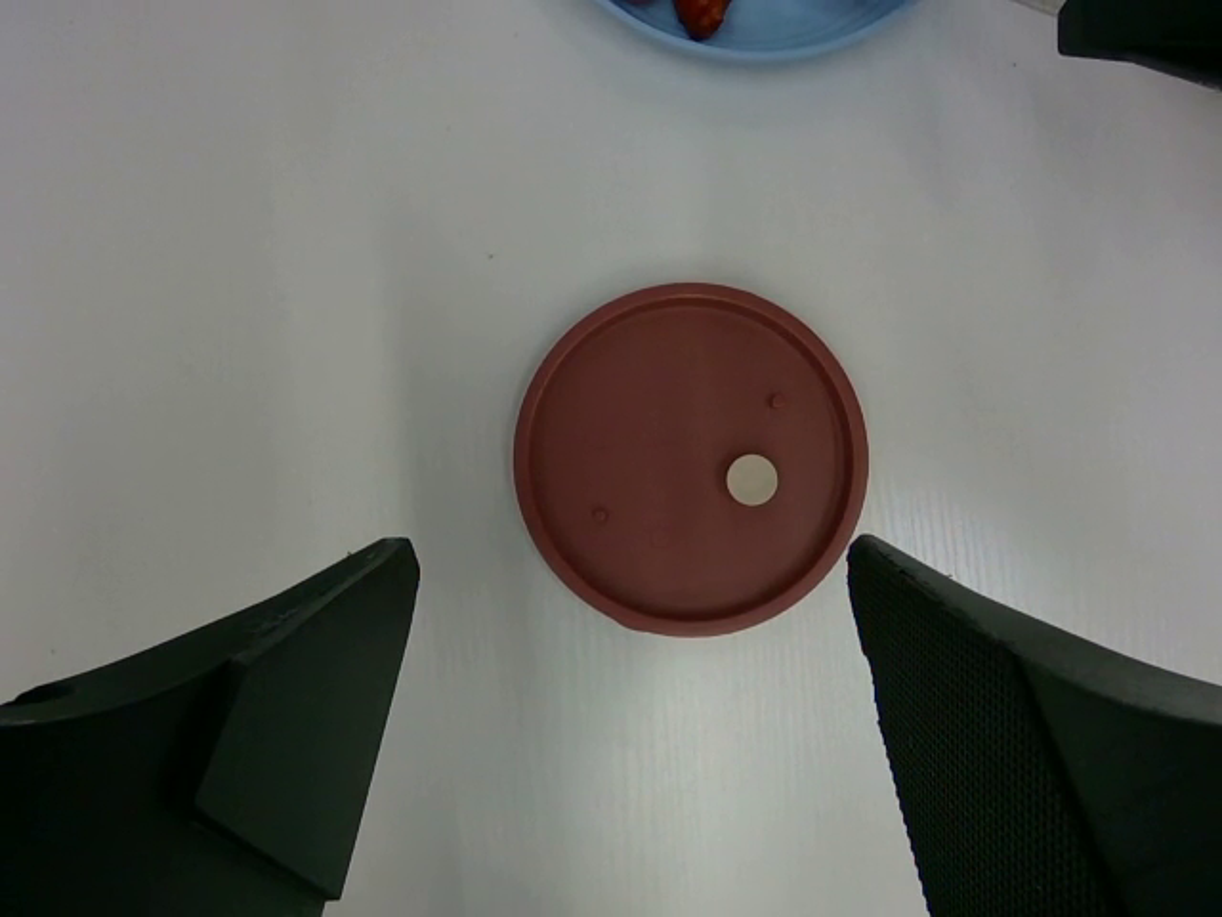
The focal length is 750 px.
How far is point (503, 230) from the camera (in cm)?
32.0
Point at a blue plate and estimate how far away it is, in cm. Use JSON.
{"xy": [766, 29], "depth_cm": 31.9}
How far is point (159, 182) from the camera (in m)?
0.320
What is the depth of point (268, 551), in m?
0.313
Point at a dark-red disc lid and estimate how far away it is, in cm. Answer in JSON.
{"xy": [690, 444], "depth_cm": 31.3}
